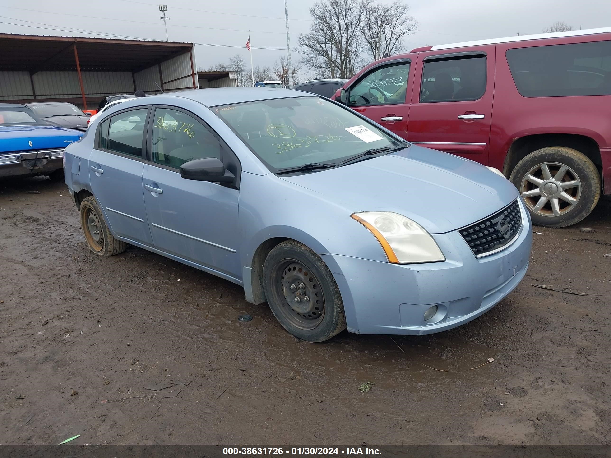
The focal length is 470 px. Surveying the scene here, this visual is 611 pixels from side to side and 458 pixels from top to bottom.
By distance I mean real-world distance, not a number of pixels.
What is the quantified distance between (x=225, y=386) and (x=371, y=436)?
91 cm

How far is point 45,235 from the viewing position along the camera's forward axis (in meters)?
5.88

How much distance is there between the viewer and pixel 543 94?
16.0ft

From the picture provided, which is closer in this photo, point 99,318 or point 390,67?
point 99,318

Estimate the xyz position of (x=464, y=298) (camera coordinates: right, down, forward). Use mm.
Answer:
(886, 389, 2619)

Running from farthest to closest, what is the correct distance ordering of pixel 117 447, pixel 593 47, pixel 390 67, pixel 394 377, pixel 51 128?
pixel 51 128, pixel 390 67, pixel 593 47, pixel 394 377, pixel 117 447

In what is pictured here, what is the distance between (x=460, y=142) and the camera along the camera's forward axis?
5441mm

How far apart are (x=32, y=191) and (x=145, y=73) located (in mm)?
29074

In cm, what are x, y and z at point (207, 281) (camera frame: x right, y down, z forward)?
(-87, 47, 419)

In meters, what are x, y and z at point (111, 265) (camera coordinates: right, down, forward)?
(-1.96, 0.37, 4.74)

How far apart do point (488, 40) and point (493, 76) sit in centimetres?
53

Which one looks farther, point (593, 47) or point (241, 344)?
point (593, 47)

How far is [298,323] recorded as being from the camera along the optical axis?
10.1ft

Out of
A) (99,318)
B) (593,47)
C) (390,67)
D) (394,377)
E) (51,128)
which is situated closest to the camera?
(394,377)

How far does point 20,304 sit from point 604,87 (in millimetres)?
5659

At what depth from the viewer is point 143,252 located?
16.6ft

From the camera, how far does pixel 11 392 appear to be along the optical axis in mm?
2760

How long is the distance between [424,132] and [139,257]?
358 centimetres

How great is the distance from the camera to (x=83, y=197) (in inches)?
197

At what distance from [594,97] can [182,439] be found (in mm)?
4712

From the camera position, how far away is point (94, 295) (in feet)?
13.3

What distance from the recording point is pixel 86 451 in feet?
7.47

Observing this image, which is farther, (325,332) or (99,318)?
(99,318)
